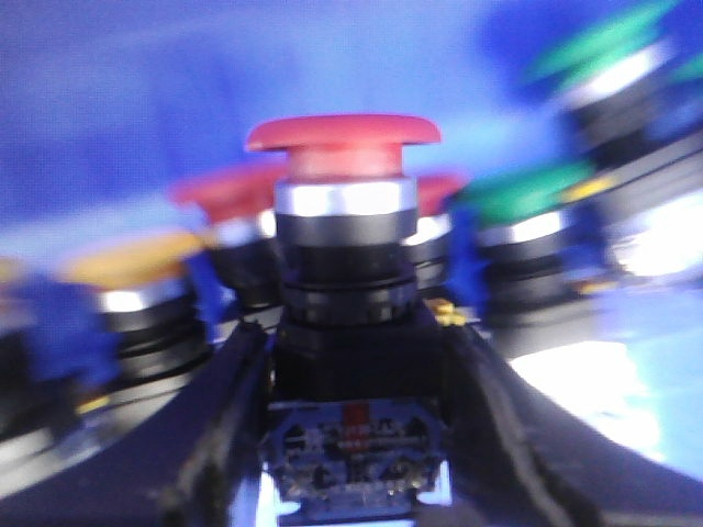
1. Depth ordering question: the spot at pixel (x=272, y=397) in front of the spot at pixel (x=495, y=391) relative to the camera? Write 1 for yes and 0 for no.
0
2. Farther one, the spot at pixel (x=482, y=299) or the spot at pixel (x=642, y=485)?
The spot at pixel (x=482, y=299)
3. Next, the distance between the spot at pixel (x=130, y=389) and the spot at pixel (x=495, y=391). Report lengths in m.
0.127 m
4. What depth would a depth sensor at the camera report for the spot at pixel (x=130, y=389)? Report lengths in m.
0.171 m
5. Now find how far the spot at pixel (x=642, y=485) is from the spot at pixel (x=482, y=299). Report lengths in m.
0.122 m
